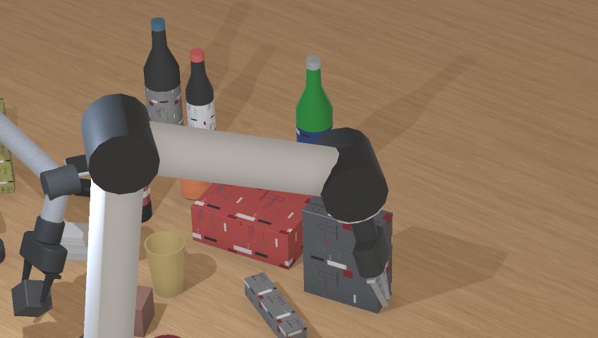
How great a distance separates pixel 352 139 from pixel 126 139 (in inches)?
16.70

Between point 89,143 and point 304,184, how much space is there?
369 mm

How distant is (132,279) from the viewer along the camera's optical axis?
113.03 inches

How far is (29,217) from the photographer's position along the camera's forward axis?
11.960 feet

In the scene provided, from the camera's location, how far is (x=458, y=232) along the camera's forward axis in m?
3.575

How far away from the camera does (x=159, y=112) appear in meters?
3.779

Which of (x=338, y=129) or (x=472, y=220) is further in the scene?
(x=472, y=220)

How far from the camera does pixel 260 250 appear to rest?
11.464ft

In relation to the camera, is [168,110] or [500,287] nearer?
[500,287]

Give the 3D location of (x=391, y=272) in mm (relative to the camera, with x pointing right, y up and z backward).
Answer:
(175, -198, -3382)

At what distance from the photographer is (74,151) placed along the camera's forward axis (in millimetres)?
3838

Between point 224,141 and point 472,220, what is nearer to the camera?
point 224,141

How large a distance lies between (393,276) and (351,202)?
1.966ft

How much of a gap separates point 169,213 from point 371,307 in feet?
1.709

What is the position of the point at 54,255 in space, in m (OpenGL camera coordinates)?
(-0.435, -0.154, -3.165)

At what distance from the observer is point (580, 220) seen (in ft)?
11.800

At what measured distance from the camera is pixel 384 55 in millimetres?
4133
